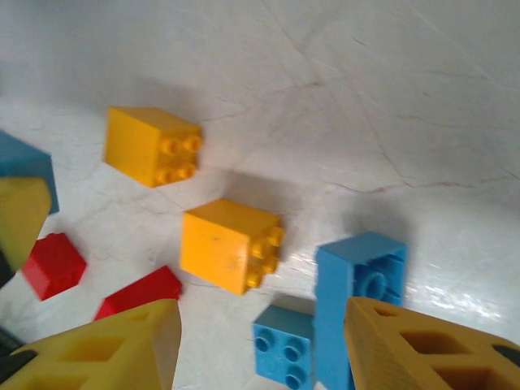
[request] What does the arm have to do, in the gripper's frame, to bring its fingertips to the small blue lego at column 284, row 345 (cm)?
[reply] right 1.2 cm, then down 6.1 cm, then forward 3.9 cm
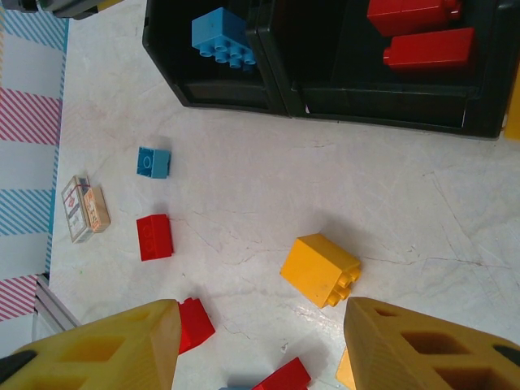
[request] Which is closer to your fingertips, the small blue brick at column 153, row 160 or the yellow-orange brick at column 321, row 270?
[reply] the yellow-orange brick
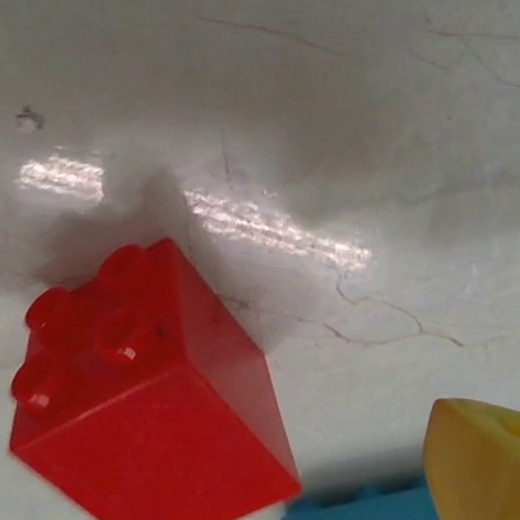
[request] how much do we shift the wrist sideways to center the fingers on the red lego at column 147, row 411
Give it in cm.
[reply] left 0.6 cm
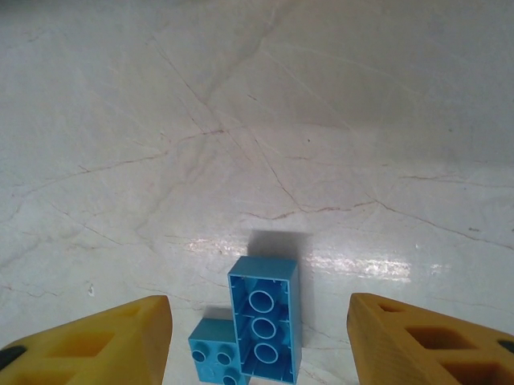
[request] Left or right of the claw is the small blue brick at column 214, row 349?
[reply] left
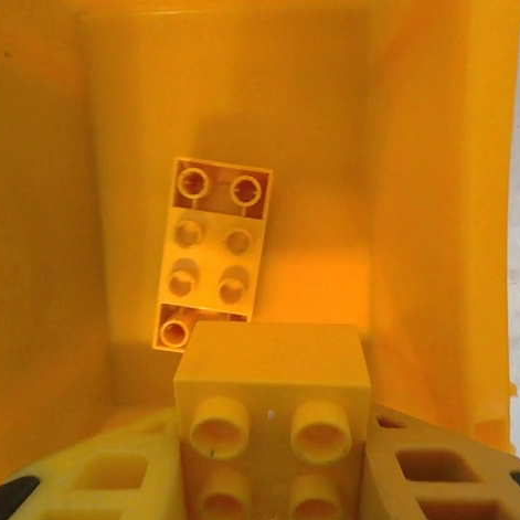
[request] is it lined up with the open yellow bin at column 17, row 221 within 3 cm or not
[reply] no
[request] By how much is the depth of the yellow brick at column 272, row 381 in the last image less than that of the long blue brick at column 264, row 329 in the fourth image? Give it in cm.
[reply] 9.5 cm
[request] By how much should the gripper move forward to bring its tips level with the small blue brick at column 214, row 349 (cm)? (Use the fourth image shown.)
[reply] 5.4 cm
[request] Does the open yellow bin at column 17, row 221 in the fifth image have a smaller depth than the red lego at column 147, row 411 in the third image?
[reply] no
